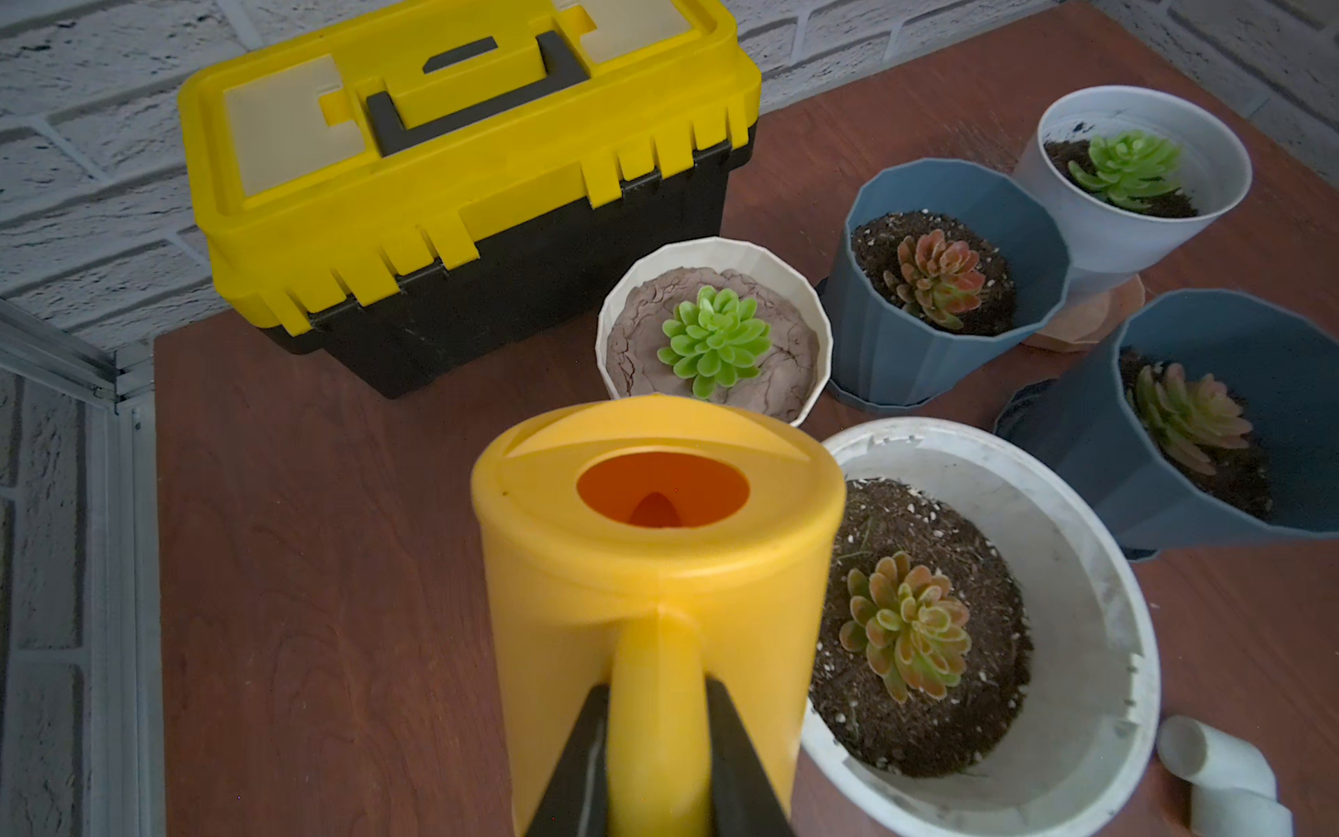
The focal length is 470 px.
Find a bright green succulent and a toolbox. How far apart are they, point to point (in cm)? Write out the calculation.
Bright green succulent: pixel (718, 338), depth ≈ 28.2 cm
Toolbox: pixel (443, 161), depth ≈ 27.1 cm
Gap across the image ≈ 18.5 cm
Depth gap = 28.2 - 27.1 = 1.1 cm
Total distance = √(gap across the image² + depth gap²) = √(18.5² + 1.1²) = 18.5 cm
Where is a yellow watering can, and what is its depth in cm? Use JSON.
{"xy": [667, 640], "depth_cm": 6.8}
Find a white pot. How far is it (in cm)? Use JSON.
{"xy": [1053, 782], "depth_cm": 18.8}
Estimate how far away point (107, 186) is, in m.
0.367
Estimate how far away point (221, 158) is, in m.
0.275
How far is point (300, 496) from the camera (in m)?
0.382
